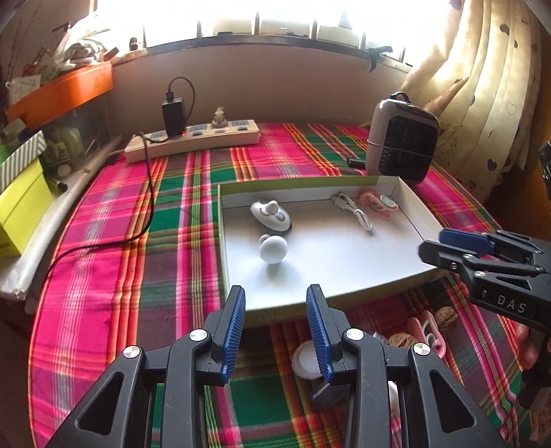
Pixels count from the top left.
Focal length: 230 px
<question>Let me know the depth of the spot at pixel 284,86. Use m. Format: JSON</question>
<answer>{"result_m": 0.484}</answer>
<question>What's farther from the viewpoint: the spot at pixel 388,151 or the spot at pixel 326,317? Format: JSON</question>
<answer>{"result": "spot at pixel 388,151"}</answer>
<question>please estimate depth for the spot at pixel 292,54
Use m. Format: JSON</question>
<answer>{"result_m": 0.433}</answer>
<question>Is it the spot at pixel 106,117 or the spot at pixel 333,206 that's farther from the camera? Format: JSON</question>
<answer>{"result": "spot at pixel 106,117"}</answer>
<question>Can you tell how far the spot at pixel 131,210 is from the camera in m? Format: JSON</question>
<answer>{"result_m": 0.249}</answer>
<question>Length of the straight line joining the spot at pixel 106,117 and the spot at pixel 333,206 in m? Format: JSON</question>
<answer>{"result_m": 0.569}</answer>
